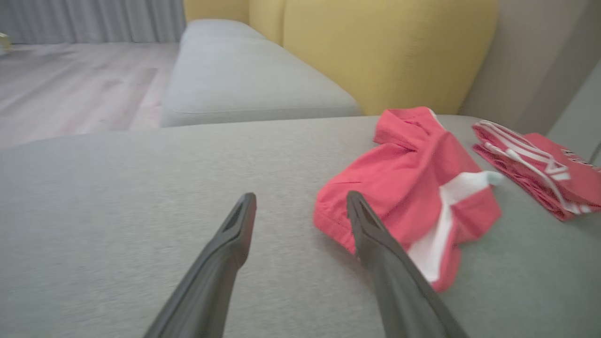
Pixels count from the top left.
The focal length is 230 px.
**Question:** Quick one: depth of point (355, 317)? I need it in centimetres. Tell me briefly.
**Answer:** Point (355, 317) is at a depth of 17.5 cm.

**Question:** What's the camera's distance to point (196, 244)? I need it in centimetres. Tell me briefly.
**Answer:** Relative to the camera, point (196, 244) sits at a depth of 20.4 cm.

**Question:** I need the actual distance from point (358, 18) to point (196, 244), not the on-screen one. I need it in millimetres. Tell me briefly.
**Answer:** The direct distance between point (358, 18) and point (196, 244) works out to 829 mm.

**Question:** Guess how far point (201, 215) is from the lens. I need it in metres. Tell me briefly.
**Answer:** Measured from the camera, point (201, 215) is 0.229 m away.

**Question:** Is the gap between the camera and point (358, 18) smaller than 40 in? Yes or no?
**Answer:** yes

